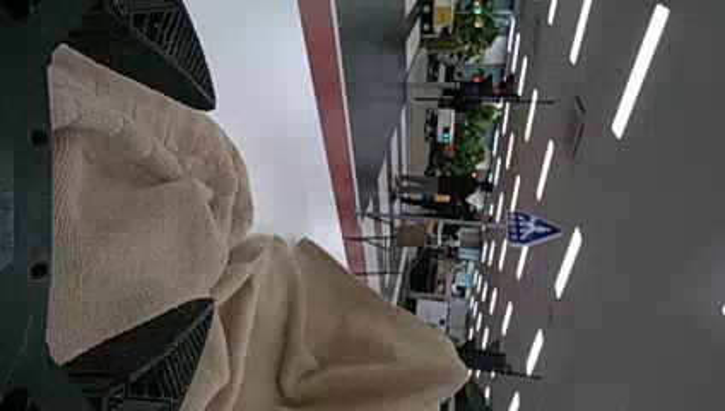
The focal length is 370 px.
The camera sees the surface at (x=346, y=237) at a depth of 12.1 ft.
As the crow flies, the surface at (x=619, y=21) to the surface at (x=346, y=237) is 13.2 ft.
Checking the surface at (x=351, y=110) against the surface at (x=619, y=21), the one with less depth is the surface at (x=351, y=110).
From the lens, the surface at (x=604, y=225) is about 14.1 ft away.
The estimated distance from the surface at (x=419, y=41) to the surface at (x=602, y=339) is 21.6 ft.
